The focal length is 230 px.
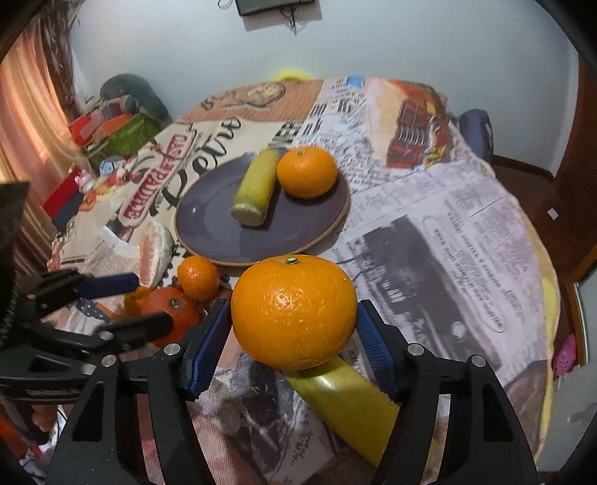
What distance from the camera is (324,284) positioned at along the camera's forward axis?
0.097m

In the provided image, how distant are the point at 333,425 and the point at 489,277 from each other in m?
0.182

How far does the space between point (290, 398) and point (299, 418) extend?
16 millimetres

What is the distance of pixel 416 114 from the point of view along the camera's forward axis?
32.9cm

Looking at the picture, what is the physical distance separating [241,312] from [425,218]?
0.651 ft

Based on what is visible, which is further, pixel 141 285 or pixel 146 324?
pixel 141 285

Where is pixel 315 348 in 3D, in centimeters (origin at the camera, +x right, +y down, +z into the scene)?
(1.0, 4.3, 9.1)

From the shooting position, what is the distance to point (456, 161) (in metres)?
0.259

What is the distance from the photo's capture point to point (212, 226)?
9.50 inches

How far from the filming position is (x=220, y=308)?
0.104 m

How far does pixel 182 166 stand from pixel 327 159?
0.264m

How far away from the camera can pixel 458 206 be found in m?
0.204

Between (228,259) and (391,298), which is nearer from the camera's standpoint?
(391,298)

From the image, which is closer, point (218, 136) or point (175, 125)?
point (218, 136)

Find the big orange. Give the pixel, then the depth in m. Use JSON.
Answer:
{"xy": [295, 312], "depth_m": 0.090}

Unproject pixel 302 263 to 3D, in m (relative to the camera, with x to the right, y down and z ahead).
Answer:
(0.005, 0.008, 0.107)

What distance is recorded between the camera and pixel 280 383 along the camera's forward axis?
0.139 meters

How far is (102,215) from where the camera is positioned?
12.08 inches
